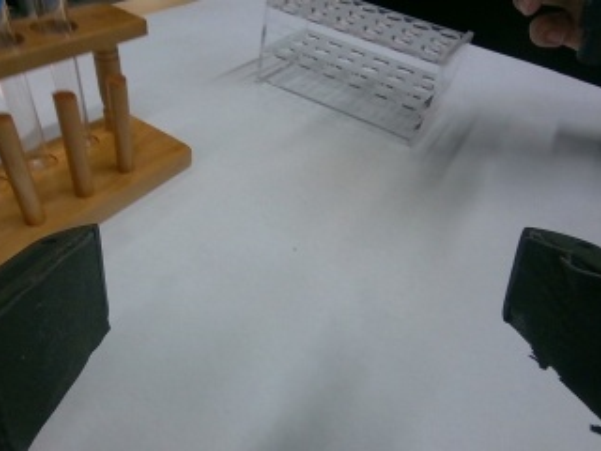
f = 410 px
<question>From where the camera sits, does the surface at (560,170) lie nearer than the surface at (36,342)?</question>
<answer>No</answer>
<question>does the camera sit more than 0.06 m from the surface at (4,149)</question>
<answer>Yes</answer>
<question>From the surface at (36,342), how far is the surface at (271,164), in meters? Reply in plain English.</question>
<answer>The surface at (36,342) and the surface at (271,164) are 0.24 m apart.</answer>
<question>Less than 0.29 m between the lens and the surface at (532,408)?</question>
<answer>Yes</answer>
